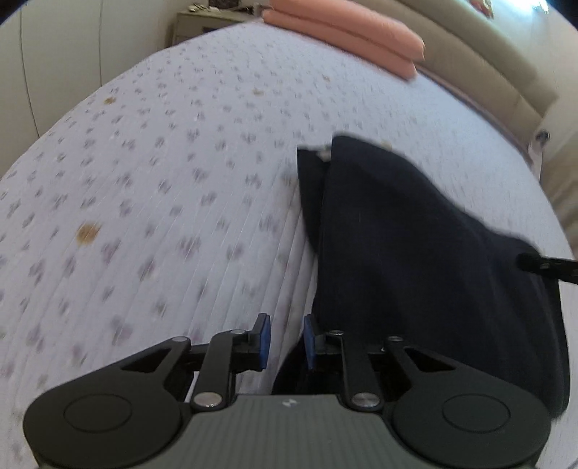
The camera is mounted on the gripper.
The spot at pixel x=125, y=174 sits 0.212 meters from the camera.
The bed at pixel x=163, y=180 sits 0.223 meters from the camera.
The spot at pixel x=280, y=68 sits 0.439 meters from the camera.
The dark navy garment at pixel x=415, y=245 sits 0.200 meters from the camera.
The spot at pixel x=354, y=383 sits 0.067 meters from the camera.
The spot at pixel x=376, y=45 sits 0.716 meters from the camera.
